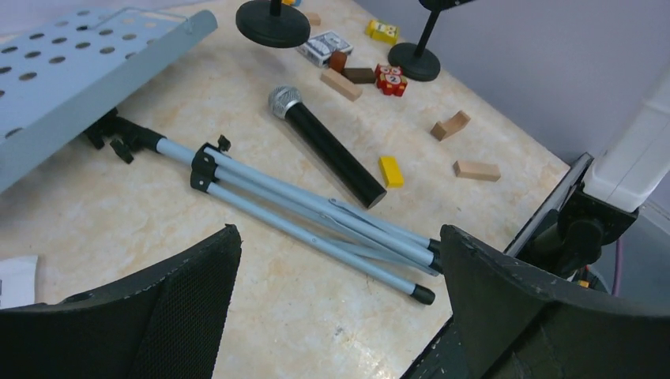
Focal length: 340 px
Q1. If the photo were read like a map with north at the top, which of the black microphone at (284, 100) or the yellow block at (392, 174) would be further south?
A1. the yellow block

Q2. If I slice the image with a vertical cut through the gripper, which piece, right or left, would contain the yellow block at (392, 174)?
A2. right

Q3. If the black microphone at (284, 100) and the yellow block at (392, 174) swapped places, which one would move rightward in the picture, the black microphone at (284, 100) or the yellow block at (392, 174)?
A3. the black microphone

